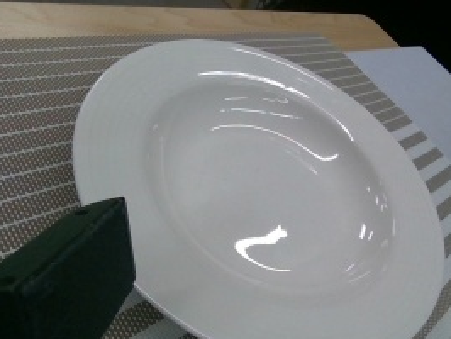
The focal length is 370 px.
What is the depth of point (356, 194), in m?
0.25
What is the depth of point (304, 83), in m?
0.27
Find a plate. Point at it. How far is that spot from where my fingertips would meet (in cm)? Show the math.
Where the fingertips would meet: at (307, 209), depth ≈ 11.2 cm
Plate: at (289, 250), depth ≈ 21.5 cm
Forward = object depth - fingertip depth = 21.5 - 11.2 = 10.3 cm
Right of the fingertips ≈ -0.1 cm
Down from the fingertips ≈ 2.5 cm
Total distance = √(forward² + right² + down²) = √(10.3² + (-0.1)² + 2.5²) = 10.6 cm
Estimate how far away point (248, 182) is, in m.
0.23
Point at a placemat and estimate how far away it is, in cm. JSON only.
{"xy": [0, 88], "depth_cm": 19.9}
